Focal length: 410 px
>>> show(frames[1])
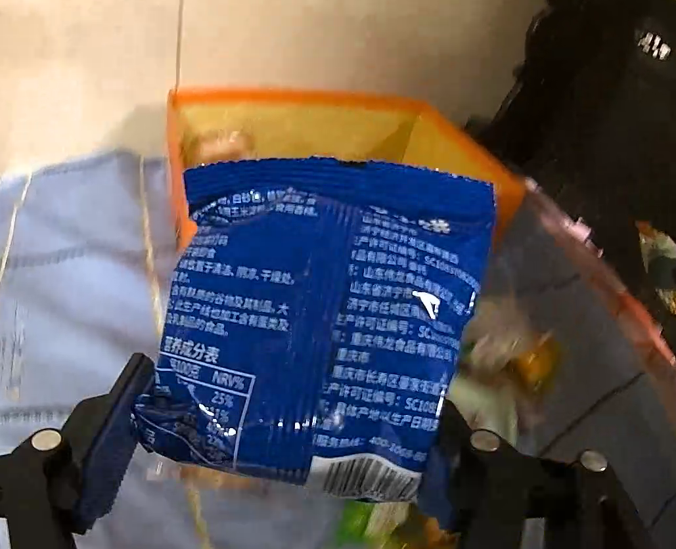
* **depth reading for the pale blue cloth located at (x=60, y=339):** 27 cm
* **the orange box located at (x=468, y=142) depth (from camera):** 45 cm
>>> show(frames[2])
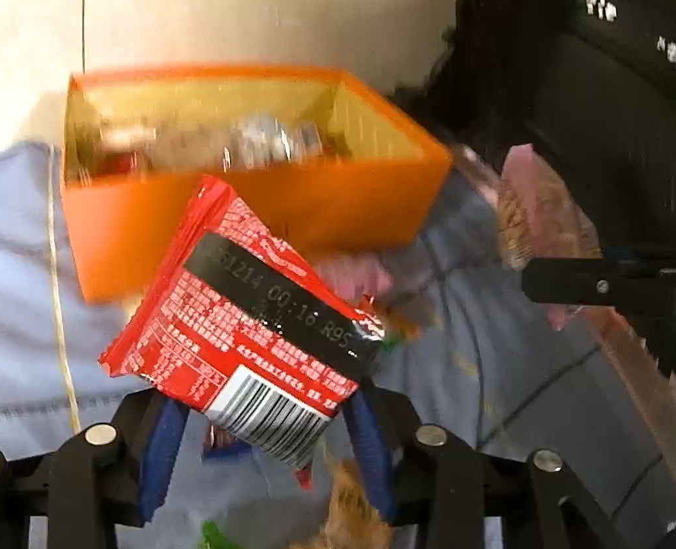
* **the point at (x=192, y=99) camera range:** 41 cm
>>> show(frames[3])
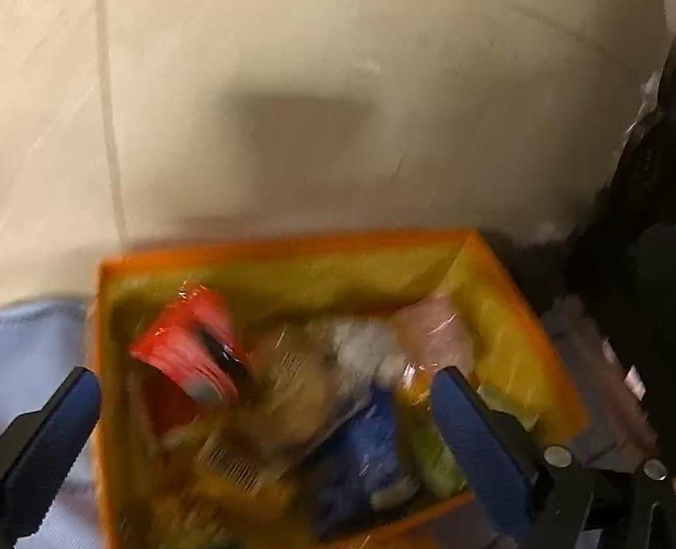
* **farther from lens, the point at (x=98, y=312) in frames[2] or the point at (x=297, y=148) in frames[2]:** the point at (x=297, y=148) in frames[2]
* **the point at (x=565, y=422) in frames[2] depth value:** 35 cm
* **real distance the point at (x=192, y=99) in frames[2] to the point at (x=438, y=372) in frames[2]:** 39 cm
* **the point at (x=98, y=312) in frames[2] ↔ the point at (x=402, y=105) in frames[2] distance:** 44 cm
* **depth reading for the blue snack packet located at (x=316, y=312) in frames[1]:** 9 cm
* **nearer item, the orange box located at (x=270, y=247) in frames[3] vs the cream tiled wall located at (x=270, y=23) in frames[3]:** the cream tiled wall
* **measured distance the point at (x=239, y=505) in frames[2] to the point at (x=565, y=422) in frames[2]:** 32 cm
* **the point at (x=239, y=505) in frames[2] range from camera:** 22 cm
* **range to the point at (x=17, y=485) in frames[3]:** 5 cm
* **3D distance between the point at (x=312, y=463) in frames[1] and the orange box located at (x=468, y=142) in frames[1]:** 45 cm
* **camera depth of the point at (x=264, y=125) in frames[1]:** 45 cm
